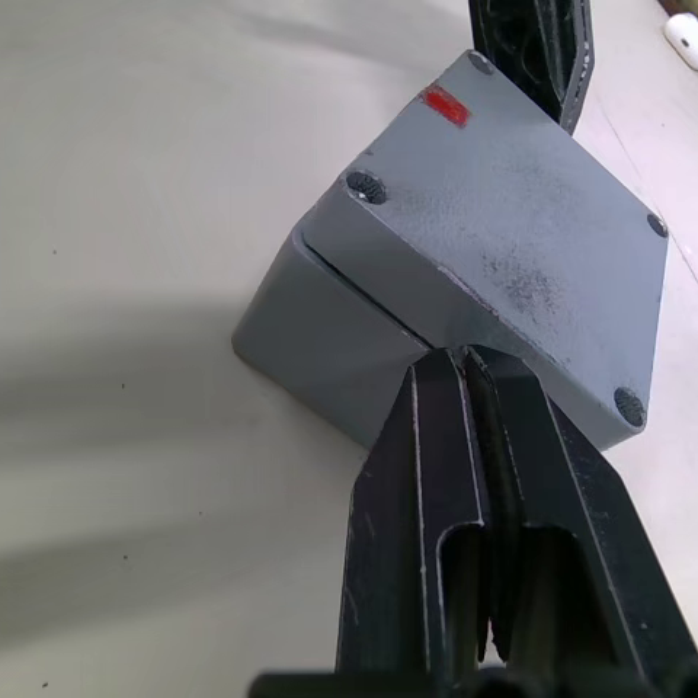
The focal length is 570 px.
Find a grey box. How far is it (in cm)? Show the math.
Location: (505, 243)
Edges: (335, 181), (617, 441)
Span in the image = sqrt((617 - 335)^2 + (441 - 181)^2) = 384 px
Actual span: about 7.0 cm
Depth = focal length * actual span / span in the image = 570 * 7.0 / 384 = 10.4 cm
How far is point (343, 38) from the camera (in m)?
0.223
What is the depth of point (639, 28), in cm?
45.5
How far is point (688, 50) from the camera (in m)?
0.475
